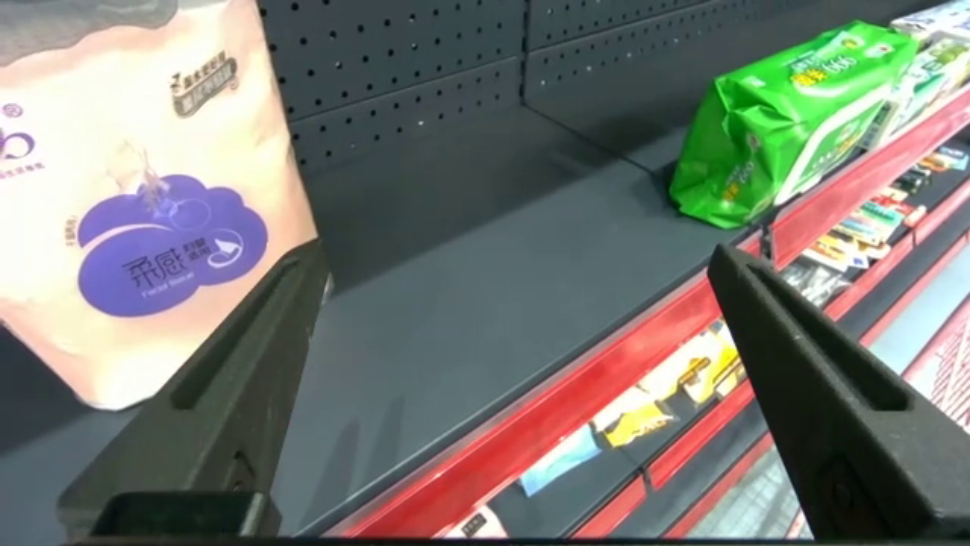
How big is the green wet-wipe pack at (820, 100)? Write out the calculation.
Actual size ~ 21.7 cm
Opposite edges: (672, 183), (917, 47)
Size in pixels = sqrt((917 - 672)**2 + (183 - 47)**2) = 280 px
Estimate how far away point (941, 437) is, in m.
0.074
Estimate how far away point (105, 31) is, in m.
0.193
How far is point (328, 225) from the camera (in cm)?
41.8
